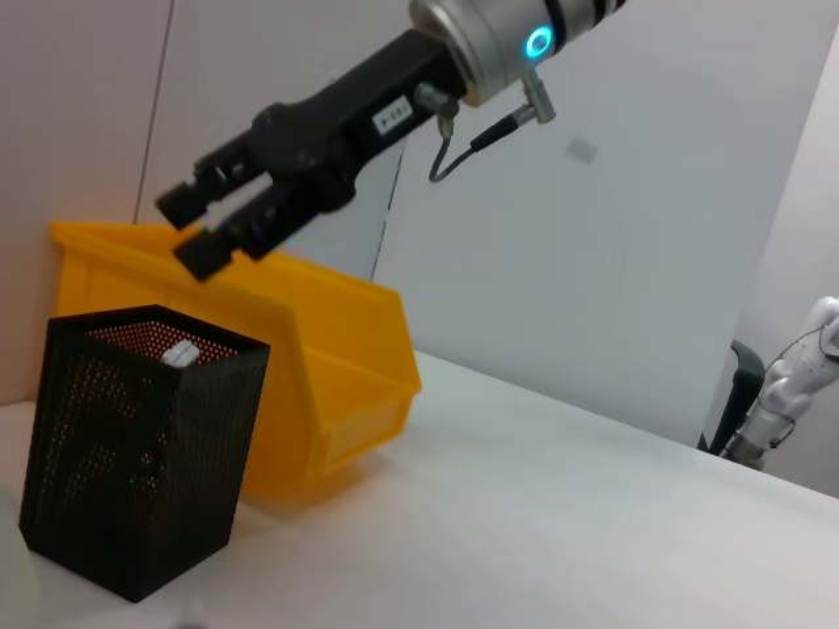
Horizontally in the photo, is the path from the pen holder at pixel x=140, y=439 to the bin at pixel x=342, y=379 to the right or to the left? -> right
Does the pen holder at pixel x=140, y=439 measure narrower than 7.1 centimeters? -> no
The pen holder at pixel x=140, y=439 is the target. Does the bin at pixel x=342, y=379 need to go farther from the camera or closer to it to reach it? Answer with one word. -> closer
